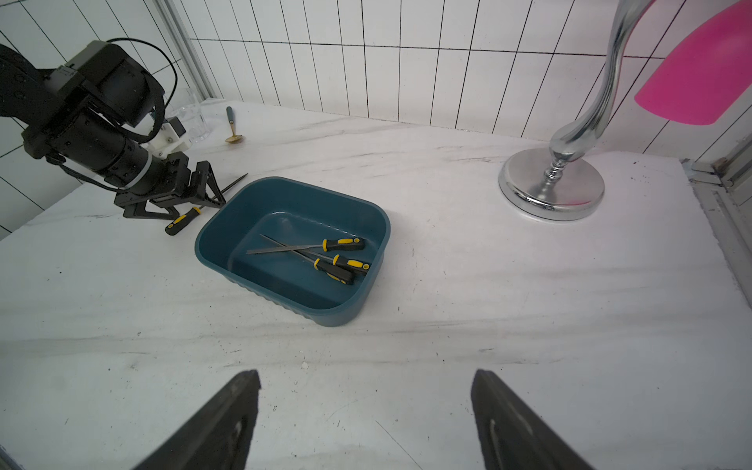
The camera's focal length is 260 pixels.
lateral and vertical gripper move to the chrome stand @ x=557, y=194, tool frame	right: 292 mm, then down: 41 mm
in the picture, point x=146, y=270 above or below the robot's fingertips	above
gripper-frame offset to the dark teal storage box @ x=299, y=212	left: 116 mm, then down: 76 mm, then forward: 343 mm
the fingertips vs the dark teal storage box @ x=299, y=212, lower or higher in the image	lower
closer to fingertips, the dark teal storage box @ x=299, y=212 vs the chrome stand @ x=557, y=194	dark teal storage box
